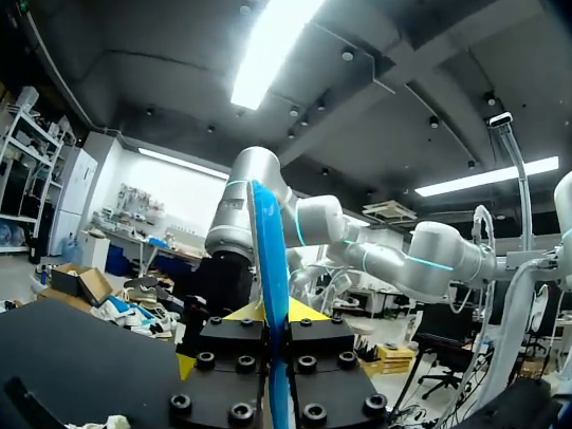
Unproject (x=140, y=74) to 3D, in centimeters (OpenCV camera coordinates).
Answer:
(-243.2, -239.1, 261.7)

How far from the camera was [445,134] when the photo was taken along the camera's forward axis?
8.819ft

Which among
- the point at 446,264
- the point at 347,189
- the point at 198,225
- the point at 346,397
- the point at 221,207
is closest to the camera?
the point at 346,397

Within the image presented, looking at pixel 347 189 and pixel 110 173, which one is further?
pixel 347 189

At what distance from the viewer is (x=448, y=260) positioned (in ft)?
1.30

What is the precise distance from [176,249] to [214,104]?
2706 millimetres

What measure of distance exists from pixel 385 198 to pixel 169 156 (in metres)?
5.07

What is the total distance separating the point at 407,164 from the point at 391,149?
0.57 metres

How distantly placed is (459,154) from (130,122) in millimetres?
6462

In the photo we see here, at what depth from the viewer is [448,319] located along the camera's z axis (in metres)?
0.98

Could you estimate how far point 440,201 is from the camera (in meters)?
4.11

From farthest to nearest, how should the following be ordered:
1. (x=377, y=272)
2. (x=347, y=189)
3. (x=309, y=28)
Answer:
(x=347, y=189) → (x=309, y=28) → (x=377, y=272)

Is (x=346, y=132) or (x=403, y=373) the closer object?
(x=403, y=373)

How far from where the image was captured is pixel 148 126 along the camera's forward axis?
3.82 m

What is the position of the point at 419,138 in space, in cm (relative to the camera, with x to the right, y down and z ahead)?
(217.8, -123.2, 303.2)

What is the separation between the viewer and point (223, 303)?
0.26 metres

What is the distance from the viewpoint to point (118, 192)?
3.81m

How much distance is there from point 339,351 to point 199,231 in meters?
4.74

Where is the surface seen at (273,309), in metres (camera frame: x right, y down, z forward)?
(-0.005, 0.041, 0.091)

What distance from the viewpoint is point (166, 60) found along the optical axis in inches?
94.10

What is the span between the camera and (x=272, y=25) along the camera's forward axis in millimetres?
1113

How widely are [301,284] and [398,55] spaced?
2.11 m

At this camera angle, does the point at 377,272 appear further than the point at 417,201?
No
